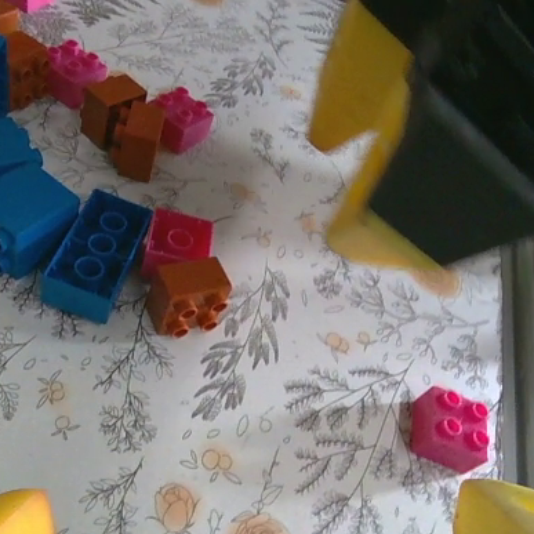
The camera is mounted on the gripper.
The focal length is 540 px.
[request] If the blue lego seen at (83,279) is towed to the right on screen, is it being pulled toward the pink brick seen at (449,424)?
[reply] yes
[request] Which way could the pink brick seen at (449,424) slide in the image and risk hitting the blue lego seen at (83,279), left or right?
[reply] left
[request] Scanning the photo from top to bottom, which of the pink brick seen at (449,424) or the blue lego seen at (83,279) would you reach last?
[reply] the pink brick
